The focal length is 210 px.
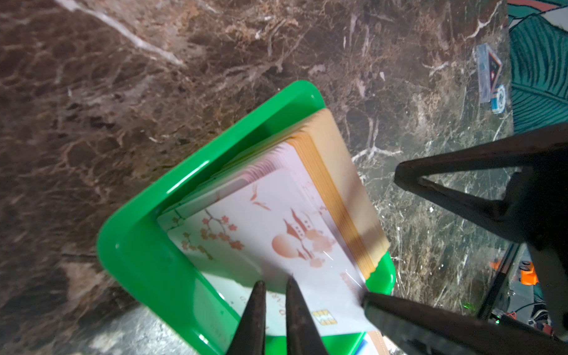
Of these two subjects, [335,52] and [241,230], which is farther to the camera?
[335,52]

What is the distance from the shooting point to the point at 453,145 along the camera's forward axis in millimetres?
269

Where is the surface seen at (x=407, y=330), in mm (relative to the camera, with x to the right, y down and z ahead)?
(44, 52, 79)

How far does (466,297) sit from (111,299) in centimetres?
43.3

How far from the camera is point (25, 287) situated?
74 mm

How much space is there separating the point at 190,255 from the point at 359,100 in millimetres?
156

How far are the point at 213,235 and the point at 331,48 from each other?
0.14m

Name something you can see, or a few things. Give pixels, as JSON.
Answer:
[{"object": "green tray", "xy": [143, 269]}]

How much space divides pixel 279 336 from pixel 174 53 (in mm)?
153

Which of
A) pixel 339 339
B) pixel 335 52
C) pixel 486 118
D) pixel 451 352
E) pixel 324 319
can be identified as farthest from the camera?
pixel 486 118

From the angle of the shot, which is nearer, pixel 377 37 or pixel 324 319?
pixel 324 319

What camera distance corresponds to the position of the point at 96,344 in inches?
3.44

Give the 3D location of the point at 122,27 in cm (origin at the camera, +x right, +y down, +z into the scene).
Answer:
(-6.9, -5.9, 8.4)

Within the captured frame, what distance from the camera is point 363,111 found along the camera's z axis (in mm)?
172

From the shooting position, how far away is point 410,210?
22.2 centimetres

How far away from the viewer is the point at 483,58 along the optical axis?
299 mm

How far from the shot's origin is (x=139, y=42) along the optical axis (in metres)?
0.09

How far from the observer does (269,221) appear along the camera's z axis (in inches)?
3.27
